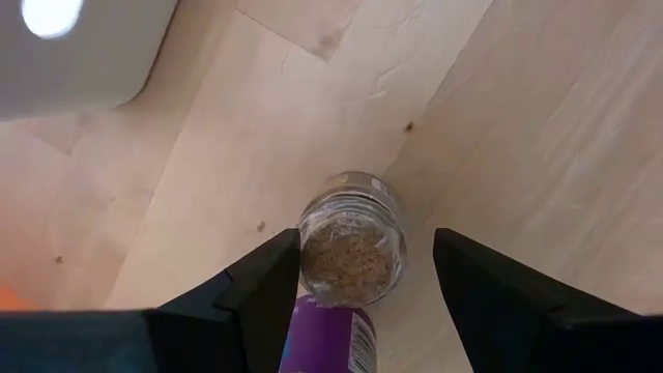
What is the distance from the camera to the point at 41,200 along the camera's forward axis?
0.574 feet

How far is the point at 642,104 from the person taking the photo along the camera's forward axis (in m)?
0.138

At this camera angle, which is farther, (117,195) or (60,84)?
(117,195)

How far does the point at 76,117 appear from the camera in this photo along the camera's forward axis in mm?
163

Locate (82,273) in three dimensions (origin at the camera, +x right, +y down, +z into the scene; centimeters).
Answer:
(-13.9, 4.6, 18.3)

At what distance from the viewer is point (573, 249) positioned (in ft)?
0.506

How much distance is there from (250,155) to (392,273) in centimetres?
8.9

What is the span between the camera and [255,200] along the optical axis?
0.536 ft

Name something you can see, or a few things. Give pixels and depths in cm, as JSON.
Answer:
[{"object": "purple-labelled jar", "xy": [326, 337], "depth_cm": 12.4}]

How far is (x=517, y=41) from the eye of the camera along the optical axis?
0.137m

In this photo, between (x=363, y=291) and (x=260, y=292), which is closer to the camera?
(x=260, y=292)

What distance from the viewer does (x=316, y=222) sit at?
105mm

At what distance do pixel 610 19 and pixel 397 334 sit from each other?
0.167m

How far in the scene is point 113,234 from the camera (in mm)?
175

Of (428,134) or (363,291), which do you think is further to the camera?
(428,134)

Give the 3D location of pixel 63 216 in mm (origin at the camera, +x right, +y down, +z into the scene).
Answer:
(-143, 14, 176)

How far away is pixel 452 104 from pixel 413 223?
56 mm

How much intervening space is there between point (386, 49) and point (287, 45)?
4.3 centimetres
